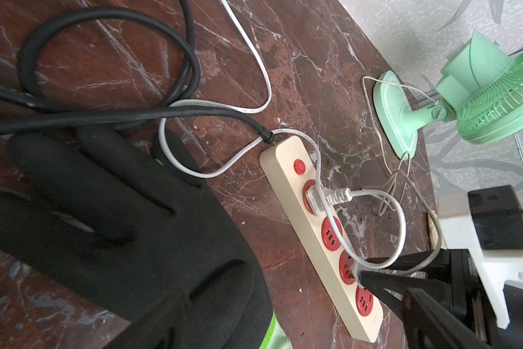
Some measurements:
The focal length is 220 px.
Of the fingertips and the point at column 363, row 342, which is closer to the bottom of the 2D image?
The point at column 363, row 342 is nearer the bottom of the 2D image than the fingertips.
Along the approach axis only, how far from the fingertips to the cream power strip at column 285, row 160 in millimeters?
Estimated 148 mm.
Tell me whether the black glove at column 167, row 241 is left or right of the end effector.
My answer: left.
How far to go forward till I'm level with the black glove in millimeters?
I'd say 54 mm.
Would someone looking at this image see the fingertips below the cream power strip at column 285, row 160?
Yes.
